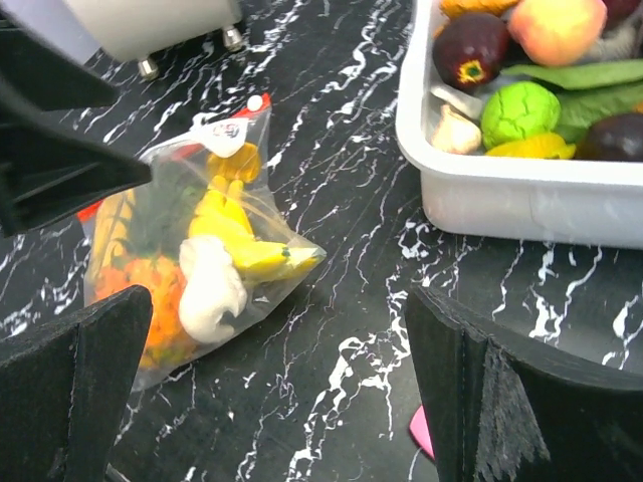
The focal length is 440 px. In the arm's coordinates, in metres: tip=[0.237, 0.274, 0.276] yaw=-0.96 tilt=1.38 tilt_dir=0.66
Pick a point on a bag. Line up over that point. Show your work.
Bag: at (195, 240)
Going straight down, the gripper lands at: (359, 405)
Gap right in the picture ≈ -0.112 m
Gap up in the picture ≈ 0.119 m
Picture right, in the arm's axes = (cos(yaw), sin(yaw)) = (cos(-0.96), sin(-0.96)) = (0.574, -0.819)
Picture up, in the arm's axes = (-sin(yaw), cos(yaw)) = (0.819, 0.574)
Move = gap right × picture right + gap up × picture up = -0.112 × (0.574, -0.819) + 0.119 × (0.819, 0.574) = (0.033, 0.160) m
Target = tip + move = (0.237, 0.274) + (0.033, 0.160) = (0.270, 0.434) m
Length of the move = √(0.033² + 0.160²) = 0.163 m
Lined up already (within 0.02 m)? 0.163 ≥ 0.02, so no
